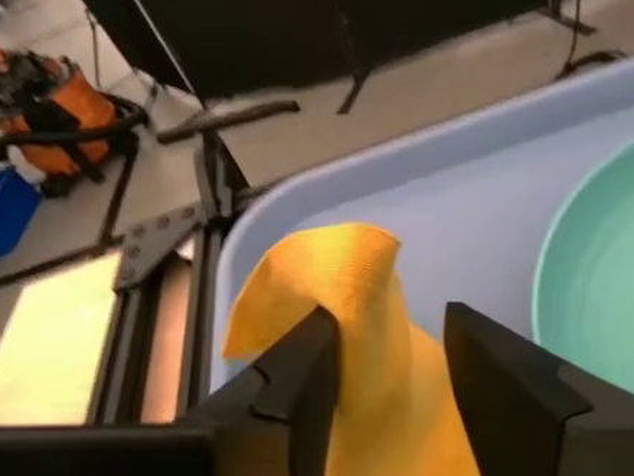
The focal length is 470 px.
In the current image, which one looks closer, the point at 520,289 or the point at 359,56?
the point at 520,289

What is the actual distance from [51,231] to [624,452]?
102.07 inches

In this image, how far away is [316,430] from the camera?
0.08m

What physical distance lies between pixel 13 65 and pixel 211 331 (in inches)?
93.52

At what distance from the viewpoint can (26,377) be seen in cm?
30.6

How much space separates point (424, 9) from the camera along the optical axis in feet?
6.50

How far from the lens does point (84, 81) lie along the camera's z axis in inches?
91.34

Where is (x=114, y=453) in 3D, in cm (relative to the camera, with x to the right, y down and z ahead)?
(-1.6, 1.7, 3.7)

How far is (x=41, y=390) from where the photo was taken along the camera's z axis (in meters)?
0.29

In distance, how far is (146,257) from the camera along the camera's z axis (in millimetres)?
313

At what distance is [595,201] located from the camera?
203 millimetres

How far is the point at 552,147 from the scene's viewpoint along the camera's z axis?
269 mm

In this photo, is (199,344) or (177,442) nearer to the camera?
(177,442)

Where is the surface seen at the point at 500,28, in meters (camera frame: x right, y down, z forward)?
(0.821, -0.936, 2.029)

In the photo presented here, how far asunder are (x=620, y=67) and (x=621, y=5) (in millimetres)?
2163

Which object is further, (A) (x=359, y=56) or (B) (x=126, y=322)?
(A) (x=359, y=56)

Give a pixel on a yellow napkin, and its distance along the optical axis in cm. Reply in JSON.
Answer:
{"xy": [339, 283], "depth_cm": 10.3}

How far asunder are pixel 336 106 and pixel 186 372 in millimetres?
1940
